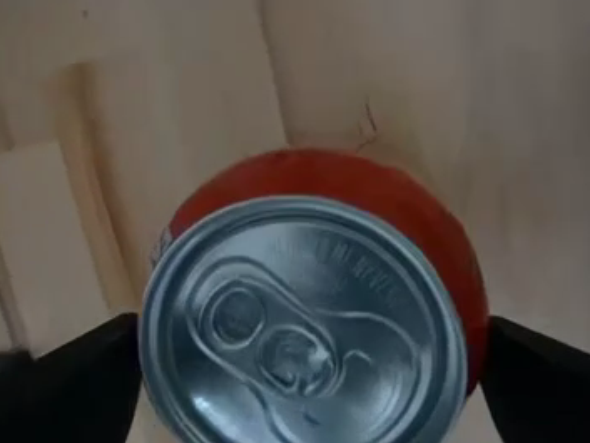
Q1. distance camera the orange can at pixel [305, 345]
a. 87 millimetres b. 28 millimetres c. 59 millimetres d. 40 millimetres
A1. a

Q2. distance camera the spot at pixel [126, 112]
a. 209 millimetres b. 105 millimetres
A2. a

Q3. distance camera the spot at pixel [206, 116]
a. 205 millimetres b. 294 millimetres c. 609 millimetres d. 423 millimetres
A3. a

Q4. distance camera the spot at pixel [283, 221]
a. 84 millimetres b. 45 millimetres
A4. a

